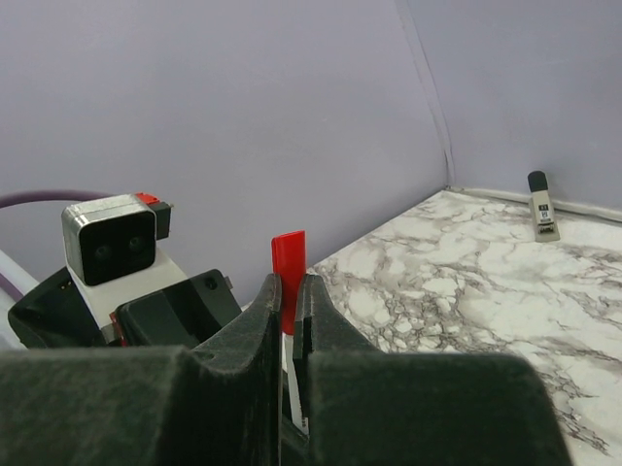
A string stretched from point (x=248, y=282) to point (x=146, y=345) would measure 0.596 m.
The distance from the camera to point (x=585, y=236) is 0.565 m.
Relative to the camera, point (x=429, y=99) sits at a depth of 0.830 m.
The real-world distance between point (x=585, y=236) and point (x=592, y=416) is approximately 0.312 m.
In terms of distance to the camera, between point (x=146, y=345) and point (x=248, y=282) the larger belongs to point (x=248, y=282).
The distance from the camera to point (x=592, y=416) is 0.347 m.
